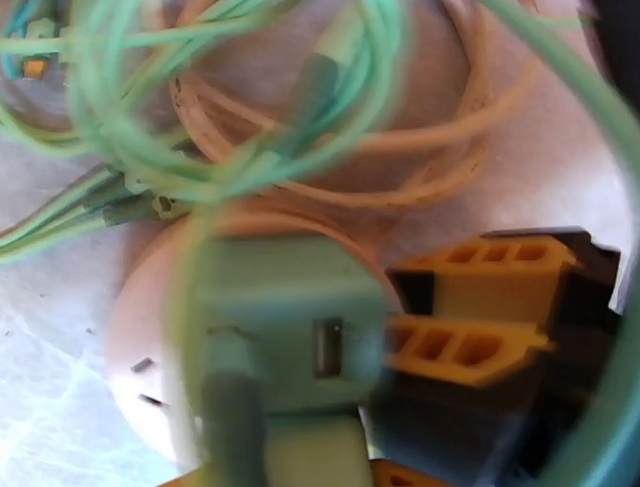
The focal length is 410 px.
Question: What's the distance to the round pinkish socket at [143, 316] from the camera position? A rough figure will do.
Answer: About 5 in

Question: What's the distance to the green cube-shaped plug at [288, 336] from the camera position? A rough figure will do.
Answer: About 3 in

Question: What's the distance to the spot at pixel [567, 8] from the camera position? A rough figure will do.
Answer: About 5 in

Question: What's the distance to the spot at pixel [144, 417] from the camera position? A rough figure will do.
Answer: About 5 in

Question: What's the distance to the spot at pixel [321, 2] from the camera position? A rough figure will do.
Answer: About 5 in

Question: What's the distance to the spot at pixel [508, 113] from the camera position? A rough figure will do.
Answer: About 5 in

